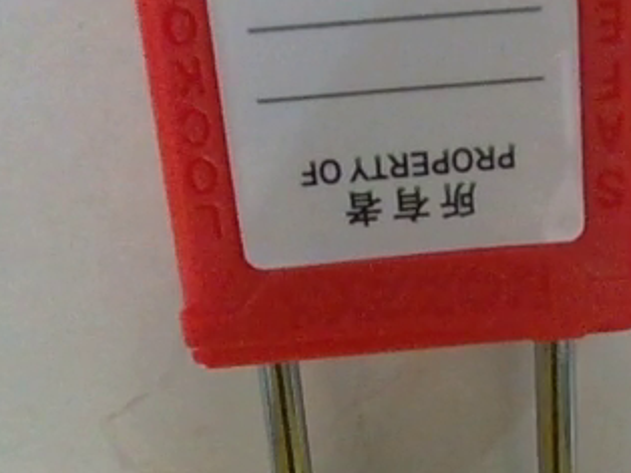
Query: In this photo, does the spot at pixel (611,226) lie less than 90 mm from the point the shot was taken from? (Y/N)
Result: Y
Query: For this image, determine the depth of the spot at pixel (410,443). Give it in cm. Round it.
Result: 9 cm
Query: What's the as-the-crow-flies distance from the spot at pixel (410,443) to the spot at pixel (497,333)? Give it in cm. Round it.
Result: 3 cm
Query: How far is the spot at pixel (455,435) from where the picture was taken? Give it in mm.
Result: 86 mm
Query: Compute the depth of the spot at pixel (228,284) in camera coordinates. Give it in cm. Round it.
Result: 6 cm
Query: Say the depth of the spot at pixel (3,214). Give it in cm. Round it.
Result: 8 cm
